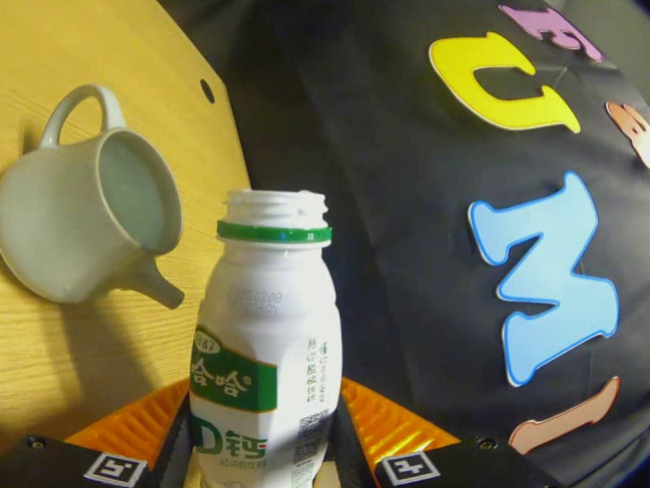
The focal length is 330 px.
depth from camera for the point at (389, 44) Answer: 21.3in, roughly.
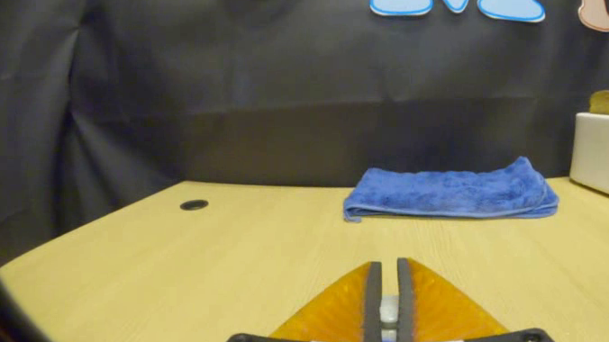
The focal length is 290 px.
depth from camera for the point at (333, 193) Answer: 21.8in, roughly.
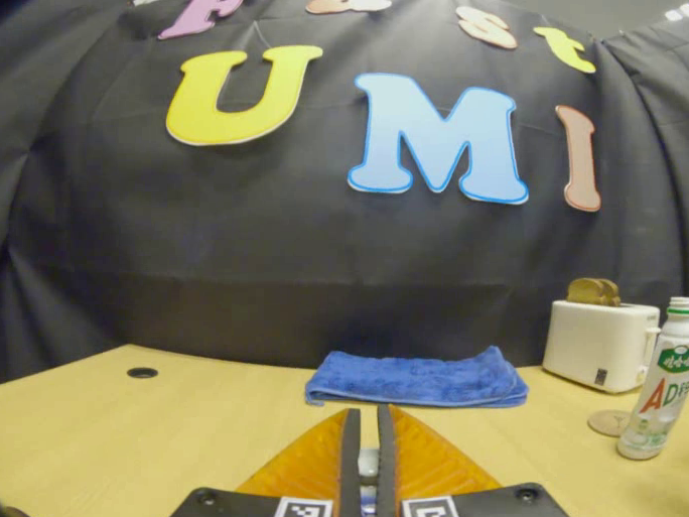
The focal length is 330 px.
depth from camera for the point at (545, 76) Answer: 24.1in, roughly.
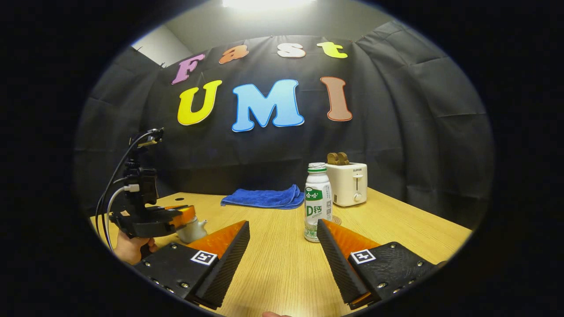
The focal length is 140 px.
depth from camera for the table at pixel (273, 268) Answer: 7.6in, roughly.
